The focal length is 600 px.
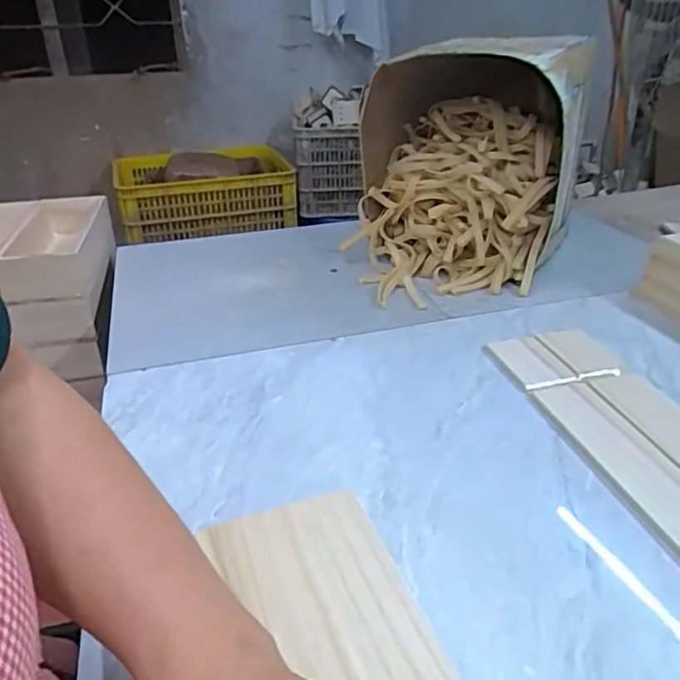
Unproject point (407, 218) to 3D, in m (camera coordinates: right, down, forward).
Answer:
(0.097, -0.174, 0.852)

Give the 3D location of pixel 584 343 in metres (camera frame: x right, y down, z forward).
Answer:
(0.268, 0.004, 0.652)

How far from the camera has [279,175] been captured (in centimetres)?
205.1

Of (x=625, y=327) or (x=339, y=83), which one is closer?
(x=625, y=327)

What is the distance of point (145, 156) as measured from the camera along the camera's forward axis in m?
2.221

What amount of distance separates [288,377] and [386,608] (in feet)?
1.099

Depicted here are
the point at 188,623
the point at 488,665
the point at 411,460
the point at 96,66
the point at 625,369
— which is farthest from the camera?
the point at 96,66

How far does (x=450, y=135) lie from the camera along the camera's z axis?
845 millimetres

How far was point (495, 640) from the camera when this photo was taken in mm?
360

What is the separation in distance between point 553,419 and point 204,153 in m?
1.894

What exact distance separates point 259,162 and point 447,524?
1937 millimetres

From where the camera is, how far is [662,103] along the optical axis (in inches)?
50.31

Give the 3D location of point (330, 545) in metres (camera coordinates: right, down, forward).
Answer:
(-0.005, 0.118, 0.343)

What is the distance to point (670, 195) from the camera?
1236 mm

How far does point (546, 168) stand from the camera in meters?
0.782

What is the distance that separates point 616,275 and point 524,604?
0.574 metres

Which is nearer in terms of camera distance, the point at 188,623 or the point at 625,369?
the point at 188,623

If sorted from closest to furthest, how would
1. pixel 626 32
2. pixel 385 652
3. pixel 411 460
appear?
pixel 385 652 → pixel 411 460 → pixel 626 32

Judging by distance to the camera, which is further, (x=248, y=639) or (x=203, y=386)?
(x=203, y=386)

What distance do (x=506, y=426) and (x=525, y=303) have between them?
265 mm

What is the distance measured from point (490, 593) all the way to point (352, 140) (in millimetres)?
1825

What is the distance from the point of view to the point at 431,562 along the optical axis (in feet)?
1.353

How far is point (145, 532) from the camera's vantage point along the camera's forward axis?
0.859 feet
